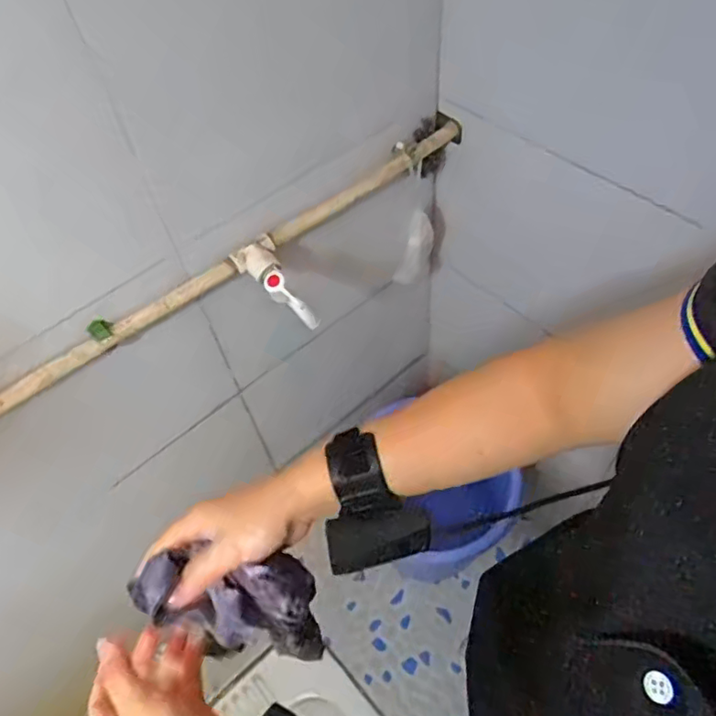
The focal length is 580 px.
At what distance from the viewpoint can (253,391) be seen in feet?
3.447

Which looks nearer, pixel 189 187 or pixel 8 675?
pixel 189 187

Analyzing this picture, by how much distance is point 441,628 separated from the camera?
1237mm

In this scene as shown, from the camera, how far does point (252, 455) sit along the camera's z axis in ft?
3.597

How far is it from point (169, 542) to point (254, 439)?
68.4 cm

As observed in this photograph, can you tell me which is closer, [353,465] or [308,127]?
[353,465]

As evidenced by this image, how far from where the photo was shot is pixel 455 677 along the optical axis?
3.934 ft

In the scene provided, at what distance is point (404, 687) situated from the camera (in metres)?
1.191

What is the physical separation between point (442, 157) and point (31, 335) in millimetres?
612

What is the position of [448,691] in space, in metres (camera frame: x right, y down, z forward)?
(0.186, 0.687, 1.188)

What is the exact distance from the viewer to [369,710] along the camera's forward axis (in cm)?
116.6

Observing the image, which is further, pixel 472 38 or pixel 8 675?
pixel 8 675

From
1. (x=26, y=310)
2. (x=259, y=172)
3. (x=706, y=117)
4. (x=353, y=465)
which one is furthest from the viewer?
(x=259, y=172)

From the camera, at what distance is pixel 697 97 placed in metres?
0.434

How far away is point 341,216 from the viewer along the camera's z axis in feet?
2.773

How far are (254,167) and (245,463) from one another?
1.832 feet

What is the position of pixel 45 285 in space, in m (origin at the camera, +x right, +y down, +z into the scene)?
(-0.358, -0.083, 0.662)

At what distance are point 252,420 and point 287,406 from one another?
72 mm

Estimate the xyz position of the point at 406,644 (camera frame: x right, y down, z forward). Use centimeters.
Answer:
(10.2, 60.8, 122.6)

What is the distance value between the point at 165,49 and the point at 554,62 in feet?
1.515

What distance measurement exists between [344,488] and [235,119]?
0.530 metres

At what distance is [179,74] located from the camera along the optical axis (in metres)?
0.687

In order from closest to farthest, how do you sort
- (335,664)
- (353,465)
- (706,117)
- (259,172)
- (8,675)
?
(353,465) < (706,117) < (259,172) < (8,675) < (335,664)
